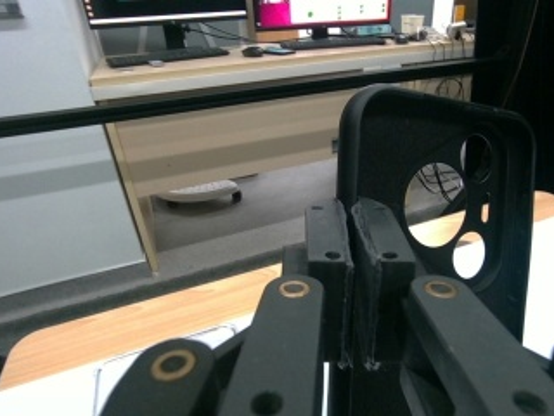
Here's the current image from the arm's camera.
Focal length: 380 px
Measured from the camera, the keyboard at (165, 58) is 1.43 m away.
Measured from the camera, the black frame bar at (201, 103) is 1.01 m away.
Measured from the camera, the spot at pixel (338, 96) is 1.47 m away.
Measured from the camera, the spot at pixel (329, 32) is 1.76 m away.
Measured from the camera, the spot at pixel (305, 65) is 1.33 m away.
